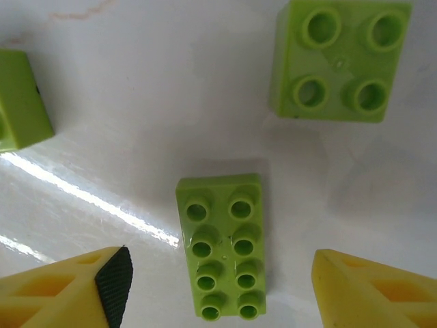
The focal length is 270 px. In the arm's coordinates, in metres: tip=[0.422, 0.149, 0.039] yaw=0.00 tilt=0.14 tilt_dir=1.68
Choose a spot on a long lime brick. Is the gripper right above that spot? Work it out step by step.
Long lime brick: pixel (222, 245)
Where the gripper would land: (221, 240)
Gap right in the image: about 0.000 m
Gap up in the image: about -0.004 m
Image right, in the arm's axes = (cos(yaw), sin(yaw)) = (cos(0.00), sin(0.00)) = (1.000, 0.000)
Image up, in the arm's axes = (-sin(yaw), cos(yaw)) = (0.000, 1.000)
Move = gap right * image right + gap up * image up = 0.000 * (1.000, 0.000) + (-0.004) * (0.000, 1.000) = (0.000, -0.004) m
Target = tip + move = (0.422, 0.149) + (0.000, -0.004) = (0.422, 0.145) m
Distance to move = sqrt(0.000^2 + (-0.004)^2) = 0.004 m
Lined up (within 0.02 m)? 0.004 < 0.02, so yes
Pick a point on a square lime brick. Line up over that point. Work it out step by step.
Square lime brick: pixel (339, 61)
Where the gripper would land: (221, 240)
Gap right in the image: about 0.032 m
Gap up in the image: about 0.065 m
Image right, in the arm's axes = (cos(yaw), sin(yaw)) = (cos(0.00), sin(0.00)) = (1.000, 0.000)
Image up, in the arm's axes = (-sin(yaw), cos(yaw)) = (0.000, 1.000)
Move = gap right * image right + gap up * image up = 0.032 * (1.000, 0.000) + 0.065 * (0.000, 1.000) = (0.032, 0.065) m
Target = tip + move = (0.422, 0.149) + (0.032, 0.065) = (0.454, 0.214) m
Distance to move = sqrt(0.032^2 + 0.065^2) = 0.072 m
Lined up before the move (within 0.02 m)? 0.072 >= 0.02, so no
